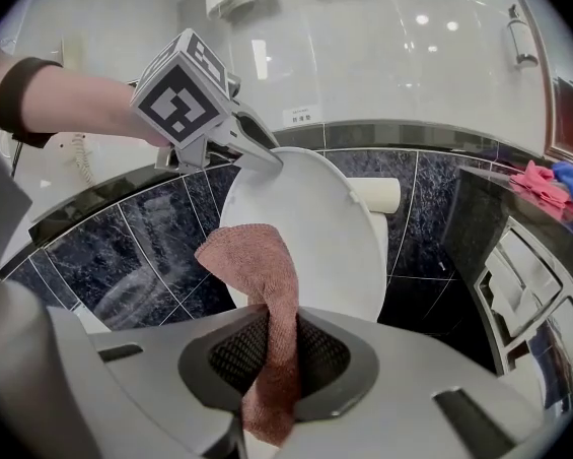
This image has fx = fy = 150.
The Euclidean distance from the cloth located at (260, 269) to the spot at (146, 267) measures 0.490 m.
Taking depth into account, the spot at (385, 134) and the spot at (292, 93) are 0.246 m apart.
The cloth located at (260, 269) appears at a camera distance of 0.103 m.
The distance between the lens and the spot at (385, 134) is 0.282 m.
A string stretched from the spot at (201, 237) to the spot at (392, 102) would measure 0.725 m.
